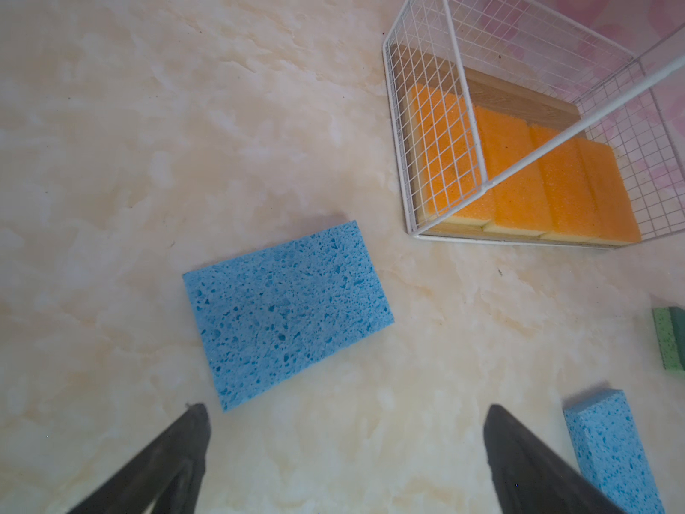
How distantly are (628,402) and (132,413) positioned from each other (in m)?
0.438

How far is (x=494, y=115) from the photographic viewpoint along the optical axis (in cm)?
28.4

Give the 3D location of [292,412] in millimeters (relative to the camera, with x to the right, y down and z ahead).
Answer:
(-32, 91, 181)

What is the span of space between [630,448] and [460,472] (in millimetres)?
183

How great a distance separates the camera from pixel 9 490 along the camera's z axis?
0.431 ft

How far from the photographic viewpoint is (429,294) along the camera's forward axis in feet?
0.793

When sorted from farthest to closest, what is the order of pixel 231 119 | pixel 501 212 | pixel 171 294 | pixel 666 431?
pixel 666 431
pixel 501 212
pixel 231 119
pixel 171 294

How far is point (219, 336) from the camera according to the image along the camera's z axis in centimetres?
16.4

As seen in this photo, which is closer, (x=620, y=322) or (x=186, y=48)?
(x=186, y=48)

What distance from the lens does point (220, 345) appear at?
163 mm

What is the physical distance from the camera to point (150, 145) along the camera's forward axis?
0.630 ft

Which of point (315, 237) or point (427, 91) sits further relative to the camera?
point (427, 91)

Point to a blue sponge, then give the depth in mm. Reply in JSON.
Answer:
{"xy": [287, 312], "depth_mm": 180}

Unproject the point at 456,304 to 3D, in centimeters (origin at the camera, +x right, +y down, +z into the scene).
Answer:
(9.9, 3.9, 24.9)

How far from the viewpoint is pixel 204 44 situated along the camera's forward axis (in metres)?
0.226

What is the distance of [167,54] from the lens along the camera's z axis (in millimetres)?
213

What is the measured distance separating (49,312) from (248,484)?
13.8 centimetres

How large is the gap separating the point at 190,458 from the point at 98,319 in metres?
0.120
